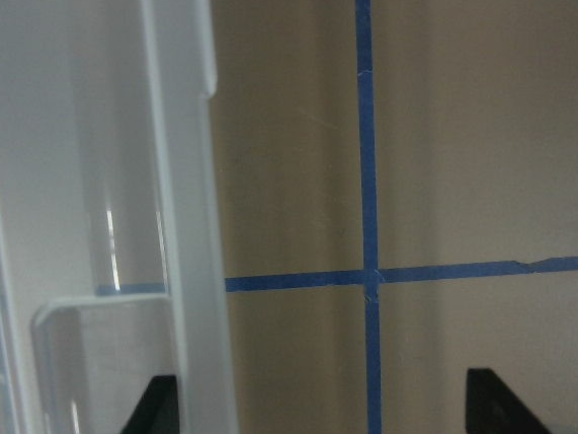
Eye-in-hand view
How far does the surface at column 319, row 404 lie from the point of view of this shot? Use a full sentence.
The surface at column 319, row 404 lies at roughly 13.2 inches from the camera.
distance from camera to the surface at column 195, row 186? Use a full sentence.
The depth of the surface at column 195, row 186 is 12.3 inches.
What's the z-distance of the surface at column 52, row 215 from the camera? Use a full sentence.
Measured from the camera, the surface at column 52, row 215 is 12.0 inches away.
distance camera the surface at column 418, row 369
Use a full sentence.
The depth of the surface at column 418, row 369 is 13.3 inches.
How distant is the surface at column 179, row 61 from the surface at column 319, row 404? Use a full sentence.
The segment joining the surface at column 319, row 404 and the surface at column 179, row 61 has a length of 9.9 inches.
